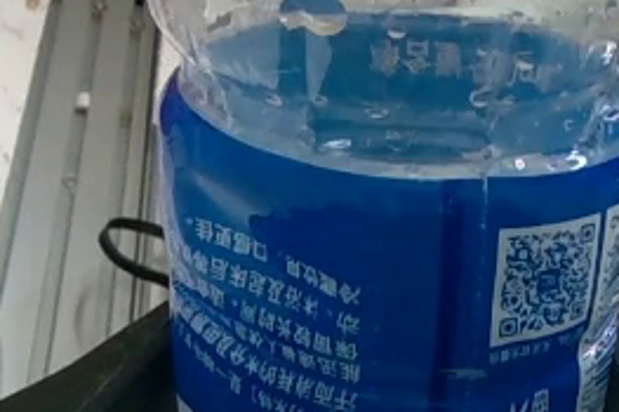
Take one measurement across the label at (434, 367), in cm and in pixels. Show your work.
True span ≈ 5.2 cm
Edges: (174, 349), (606, 379)
Span in the image = √((606 - 174)² + (379 - 349)²) = 433 px
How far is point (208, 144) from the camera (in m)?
0.093
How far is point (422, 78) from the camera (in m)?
0.090
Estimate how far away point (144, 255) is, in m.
0.514
